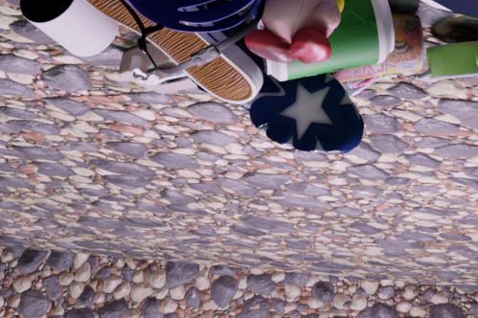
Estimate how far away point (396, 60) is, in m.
1.010
